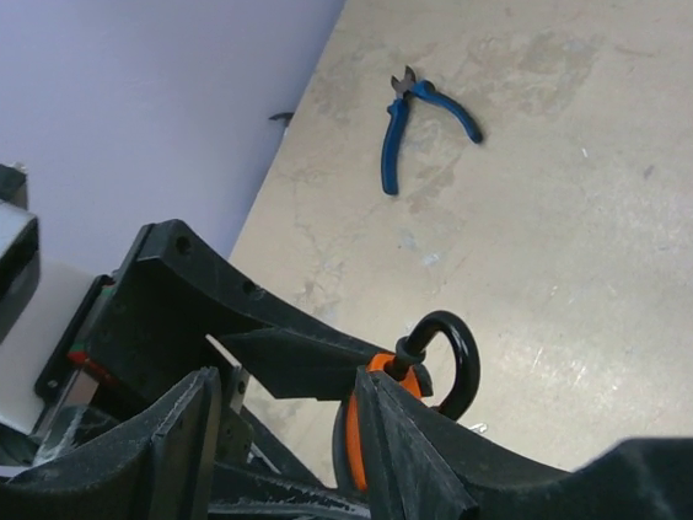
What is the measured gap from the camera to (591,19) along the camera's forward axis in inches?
19.59

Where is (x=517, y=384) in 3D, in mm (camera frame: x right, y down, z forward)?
(136, 99, 439)

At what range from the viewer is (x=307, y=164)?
0.704 meters

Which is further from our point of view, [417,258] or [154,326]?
[417,258]

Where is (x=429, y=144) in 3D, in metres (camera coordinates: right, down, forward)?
(0.087, -0.122, 0.578)

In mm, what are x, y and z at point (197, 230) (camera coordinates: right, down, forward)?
(-215, -42, 754)

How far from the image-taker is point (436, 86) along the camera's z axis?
0.596 m

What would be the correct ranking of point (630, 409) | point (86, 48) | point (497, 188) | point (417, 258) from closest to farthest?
point (630, 409) → point (497, 188) → point (417, 258) → point (86, 48)

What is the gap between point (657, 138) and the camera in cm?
42.9

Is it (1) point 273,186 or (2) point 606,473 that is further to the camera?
(1) point 273,186

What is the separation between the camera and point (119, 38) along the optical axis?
24.23 inches

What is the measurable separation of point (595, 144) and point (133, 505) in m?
0.471

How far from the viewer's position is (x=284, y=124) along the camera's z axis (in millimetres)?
796

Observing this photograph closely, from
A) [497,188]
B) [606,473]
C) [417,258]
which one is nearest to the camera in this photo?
[606,473]

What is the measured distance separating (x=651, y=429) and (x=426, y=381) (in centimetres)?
25.5

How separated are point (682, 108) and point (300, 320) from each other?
37.0 cm

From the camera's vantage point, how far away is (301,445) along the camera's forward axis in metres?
0.568

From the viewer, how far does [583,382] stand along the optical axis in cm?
40.9

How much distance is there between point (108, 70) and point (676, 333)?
0.625m

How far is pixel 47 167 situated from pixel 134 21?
20.5cm

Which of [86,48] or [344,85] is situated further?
[344,85]

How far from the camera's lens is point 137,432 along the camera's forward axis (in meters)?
0.086

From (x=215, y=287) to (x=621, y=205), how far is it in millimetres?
353
